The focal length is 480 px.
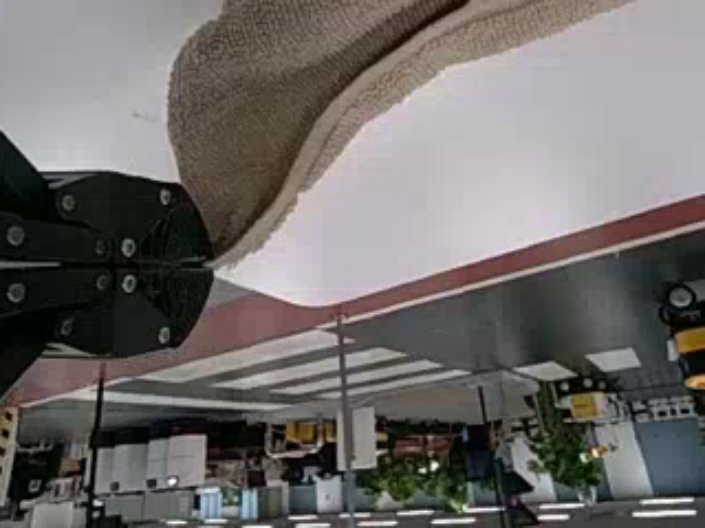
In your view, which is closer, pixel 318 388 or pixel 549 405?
pixel 318 388

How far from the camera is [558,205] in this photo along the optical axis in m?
0.37

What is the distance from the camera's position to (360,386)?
20.756 feet

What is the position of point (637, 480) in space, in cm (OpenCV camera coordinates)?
(681.4, 519.1, 1106.9)

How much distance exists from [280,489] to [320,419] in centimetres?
302.5

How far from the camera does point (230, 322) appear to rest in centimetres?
344.1

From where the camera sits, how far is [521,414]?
897.3 cm

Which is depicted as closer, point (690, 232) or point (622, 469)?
point (690, 232)

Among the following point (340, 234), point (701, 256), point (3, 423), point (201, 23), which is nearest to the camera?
point (201, 23)

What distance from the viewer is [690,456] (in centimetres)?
1109.9

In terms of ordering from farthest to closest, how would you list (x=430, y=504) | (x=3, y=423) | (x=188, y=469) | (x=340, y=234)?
(x=430, y=504)
(x=188, y=469)
(x=3, y=423)
(x=340, y=234)

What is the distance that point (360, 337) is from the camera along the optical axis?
4028 millimetres

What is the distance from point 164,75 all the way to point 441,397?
7.84 meters

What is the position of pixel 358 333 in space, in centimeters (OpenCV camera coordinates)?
(4.7, 56.1, 387.6)

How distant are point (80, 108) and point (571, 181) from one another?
31.1 centimetres

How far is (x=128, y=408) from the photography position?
21.116 ft

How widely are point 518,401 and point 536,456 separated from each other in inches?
38.32

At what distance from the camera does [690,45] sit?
227mm

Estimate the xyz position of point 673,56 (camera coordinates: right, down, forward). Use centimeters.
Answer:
(16.2, -10.6, 23.3)

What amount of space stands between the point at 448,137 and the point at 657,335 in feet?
19.25

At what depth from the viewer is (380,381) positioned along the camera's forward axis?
6.13 metres

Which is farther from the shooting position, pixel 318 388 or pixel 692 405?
pixel 692 405

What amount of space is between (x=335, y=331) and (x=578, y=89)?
350.7cm
